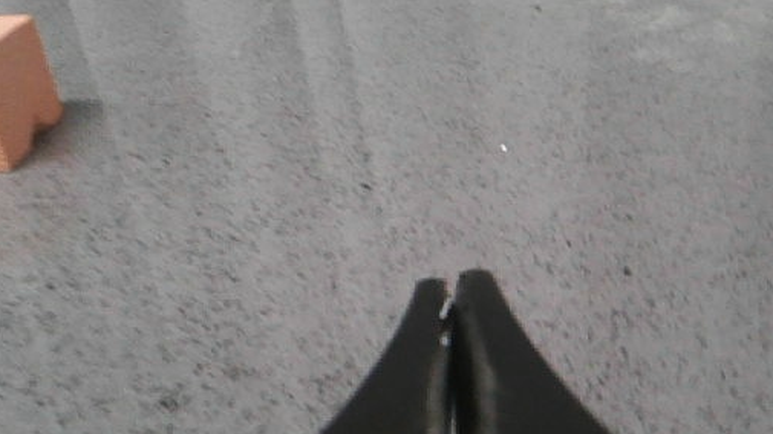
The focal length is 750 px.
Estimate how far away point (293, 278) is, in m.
0.295
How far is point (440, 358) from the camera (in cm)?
8.8
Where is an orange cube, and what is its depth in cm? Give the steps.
Position in the image: (5, 90)
Edge pixels: (14, 16), (14, 167)
Apparent span = 167 - 16 = 151 px
Physical span ≈ 7.7 cm
Depth = focal length * physical span / apparent span = 750 * 7.7 / 151 = 38.2 cm
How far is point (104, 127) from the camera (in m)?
0.410
